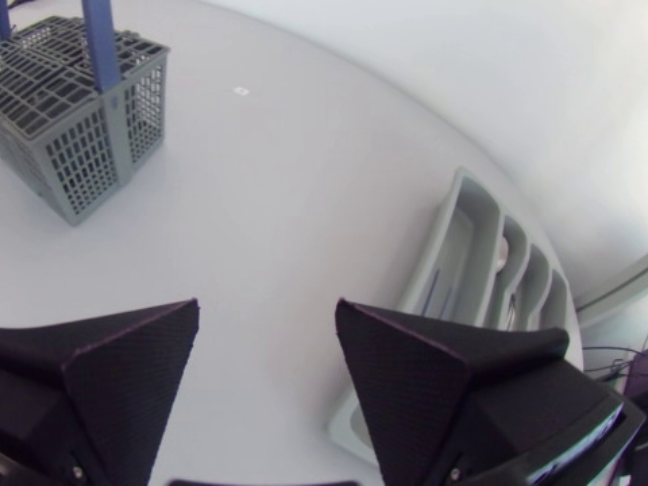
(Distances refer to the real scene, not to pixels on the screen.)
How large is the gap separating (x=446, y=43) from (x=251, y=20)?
39.5cm

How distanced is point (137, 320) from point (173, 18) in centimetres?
63.3

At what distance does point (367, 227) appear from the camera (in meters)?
0.339

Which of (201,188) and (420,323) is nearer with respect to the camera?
(420,323)

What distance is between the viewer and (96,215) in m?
0.226

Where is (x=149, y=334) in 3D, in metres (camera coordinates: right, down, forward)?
(-0.044, 0.025, 0.068)

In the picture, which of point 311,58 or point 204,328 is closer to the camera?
point 204,328

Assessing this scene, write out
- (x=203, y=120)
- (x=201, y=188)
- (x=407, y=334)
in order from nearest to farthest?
(x=407, y=334) < (x=201, y=188) < (x=203, y=120)

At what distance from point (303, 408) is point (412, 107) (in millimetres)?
525

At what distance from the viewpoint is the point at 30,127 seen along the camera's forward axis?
0.121m

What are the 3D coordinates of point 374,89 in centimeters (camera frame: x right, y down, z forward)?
(10.1, -27.5, 50.6)

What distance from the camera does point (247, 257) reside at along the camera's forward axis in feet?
0.882

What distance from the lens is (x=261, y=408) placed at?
8.42 inches

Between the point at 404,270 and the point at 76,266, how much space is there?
1.067 ft

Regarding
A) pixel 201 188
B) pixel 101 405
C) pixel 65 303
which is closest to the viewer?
pixel 101 405

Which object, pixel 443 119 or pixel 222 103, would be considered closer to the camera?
pixel 222 103

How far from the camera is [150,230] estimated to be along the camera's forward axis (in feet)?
0.797

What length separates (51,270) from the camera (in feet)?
0.613

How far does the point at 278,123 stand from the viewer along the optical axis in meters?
0.367

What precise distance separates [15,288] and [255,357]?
0.226m

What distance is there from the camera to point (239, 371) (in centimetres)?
22.1

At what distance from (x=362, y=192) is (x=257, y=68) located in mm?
263

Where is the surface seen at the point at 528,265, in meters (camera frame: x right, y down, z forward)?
(0.315, 0.037, 0.392)
